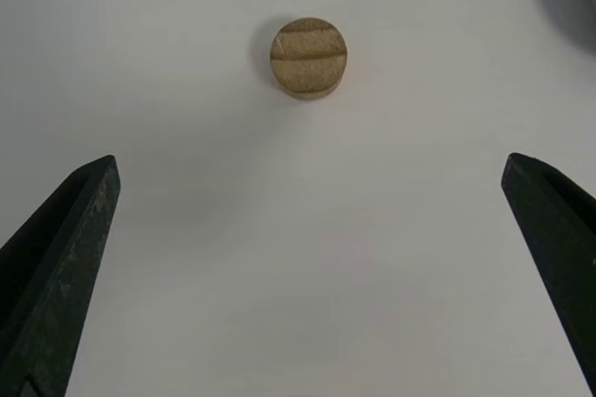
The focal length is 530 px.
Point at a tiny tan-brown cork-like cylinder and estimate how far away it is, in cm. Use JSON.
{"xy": [308, 49], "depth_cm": 21.9}
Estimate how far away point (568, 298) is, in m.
0.098
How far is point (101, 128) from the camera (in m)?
0.252
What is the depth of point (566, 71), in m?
0.230
